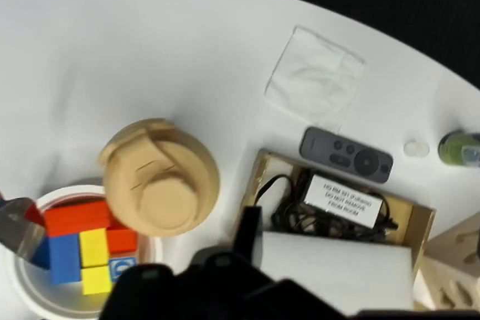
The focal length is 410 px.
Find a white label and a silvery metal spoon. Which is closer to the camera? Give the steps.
White label: pixel (342, 201), depth ≈ 51.9 cm
Silvery metal spoon: pixel (10, 218), depth ≈ 42.1 cm
Comparison: 42.1 < 51.9
Closer: silvery metal spoon
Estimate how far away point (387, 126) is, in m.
0.581
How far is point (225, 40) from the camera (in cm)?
51.5
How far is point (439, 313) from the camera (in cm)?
9.8
